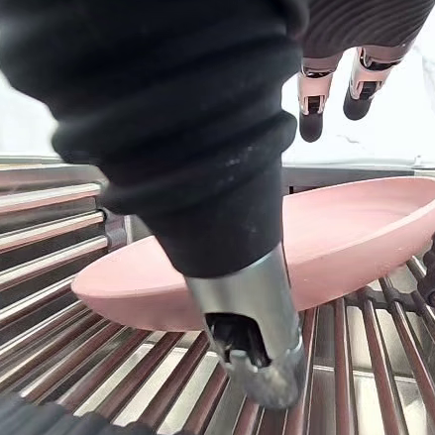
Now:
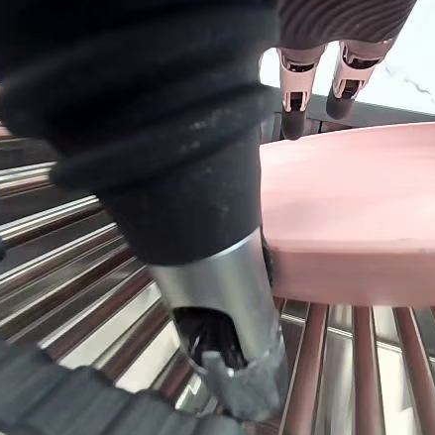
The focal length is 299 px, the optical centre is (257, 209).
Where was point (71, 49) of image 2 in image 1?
on the gripper
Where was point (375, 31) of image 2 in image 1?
on the gripper
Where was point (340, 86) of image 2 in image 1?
moved
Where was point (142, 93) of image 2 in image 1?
on the gripper
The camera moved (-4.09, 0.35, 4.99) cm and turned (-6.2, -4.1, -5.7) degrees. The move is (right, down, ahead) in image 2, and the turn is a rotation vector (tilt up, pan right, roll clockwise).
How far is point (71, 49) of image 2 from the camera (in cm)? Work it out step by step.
Match in image 1: it moves with the camera, so can't triangulate
Depth by eye ≈ 4.0 cm
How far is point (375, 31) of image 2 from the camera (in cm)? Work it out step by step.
Match in image 1: it moves with the camera, so can't triangulate
Depth by eye ≈ 9.1 cm
